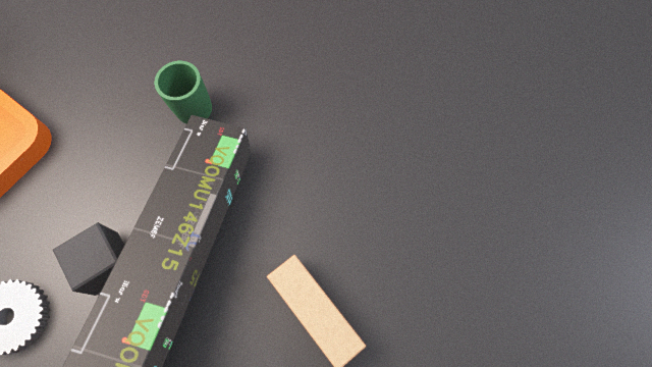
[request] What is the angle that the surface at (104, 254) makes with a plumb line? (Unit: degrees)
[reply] 89 deg.
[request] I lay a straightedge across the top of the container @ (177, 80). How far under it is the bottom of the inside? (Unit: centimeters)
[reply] 3.8 cm.
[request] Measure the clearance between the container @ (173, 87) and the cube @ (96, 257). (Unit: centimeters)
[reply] 9.2 cm.
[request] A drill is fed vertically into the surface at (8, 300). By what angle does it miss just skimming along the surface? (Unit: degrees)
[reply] 90 deg.
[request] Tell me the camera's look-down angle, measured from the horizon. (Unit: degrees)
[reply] 71 deg.
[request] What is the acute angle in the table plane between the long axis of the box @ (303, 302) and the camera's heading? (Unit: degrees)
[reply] 38 deg.
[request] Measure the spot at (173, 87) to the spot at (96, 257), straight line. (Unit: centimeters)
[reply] 13.3 cm.
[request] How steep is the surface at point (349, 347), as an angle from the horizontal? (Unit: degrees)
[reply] 0 deg.
